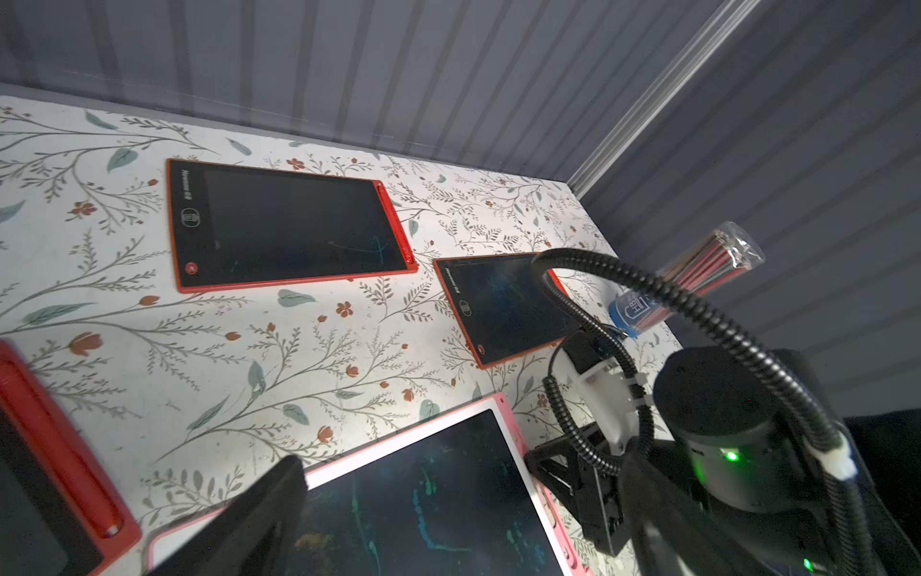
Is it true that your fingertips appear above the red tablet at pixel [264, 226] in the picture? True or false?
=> False.
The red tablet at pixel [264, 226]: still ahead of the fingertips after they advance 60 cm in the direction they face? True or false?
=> false
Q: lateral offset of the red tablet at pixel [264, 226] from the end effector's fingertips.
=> Close to 0.195 m to the left.
